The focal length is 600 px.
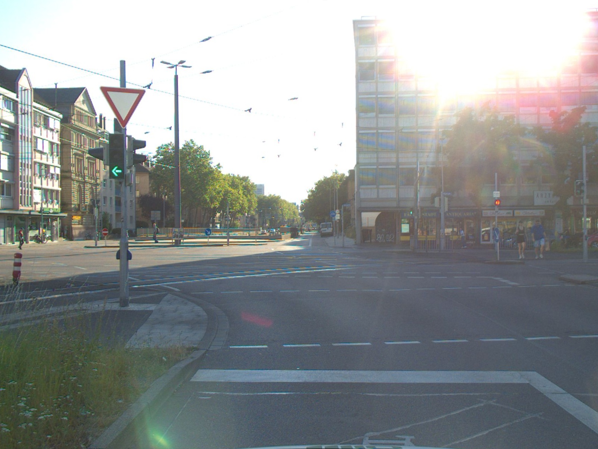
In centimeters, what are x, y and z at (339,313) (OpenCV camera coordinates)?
(72, 152, 1084)

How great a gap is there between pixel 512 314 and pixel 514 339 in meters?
2.50

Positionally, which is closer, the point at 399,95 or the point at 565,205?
the point at 565,205

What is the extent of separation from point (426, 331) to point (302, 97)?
11.2 metres

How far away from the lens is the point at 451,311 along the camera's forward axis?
1119 cm

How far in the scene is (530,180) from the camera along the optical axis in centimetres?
5567

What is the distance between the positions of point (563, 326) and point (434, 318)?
202 cm

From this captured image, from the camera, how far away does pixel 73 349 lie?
530cm

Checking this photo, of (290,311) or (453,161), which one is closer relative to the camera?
(290,311)

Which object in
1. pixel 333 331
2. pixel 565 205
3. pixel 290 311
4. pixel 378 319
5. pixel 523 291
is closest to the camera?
pixel 333 331

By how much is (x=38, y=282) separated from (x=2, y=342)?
42.0 feet

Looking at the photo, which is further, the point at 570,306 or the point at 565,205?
the point at 565,205

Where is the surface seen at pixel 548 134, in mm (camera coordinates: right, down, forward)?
(19669, -6760, 46917)

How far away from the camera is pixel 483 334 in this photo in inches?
345

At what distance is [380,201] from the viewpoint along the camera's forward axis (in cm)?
5490

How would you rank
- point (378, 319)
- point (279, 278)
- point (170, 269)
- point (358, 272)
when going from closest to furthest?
point (378, 319) → point (279, 278) → point (358, 272) → point (170, 269)

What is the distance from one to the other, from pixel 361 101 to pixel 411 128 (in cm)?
507

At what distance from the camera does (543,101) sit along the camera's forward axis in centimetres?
5315

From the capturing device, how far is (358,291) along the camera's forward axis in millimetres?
14445

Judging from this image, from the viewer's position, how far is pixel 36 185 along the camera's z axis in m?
75.5

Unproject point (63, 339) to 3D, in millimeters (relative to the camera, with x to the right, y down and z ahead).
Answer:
(-2035, 949, 5304)

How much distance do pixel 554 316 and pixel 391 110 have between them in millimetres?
46045

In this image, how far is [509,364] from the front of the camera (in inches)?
267
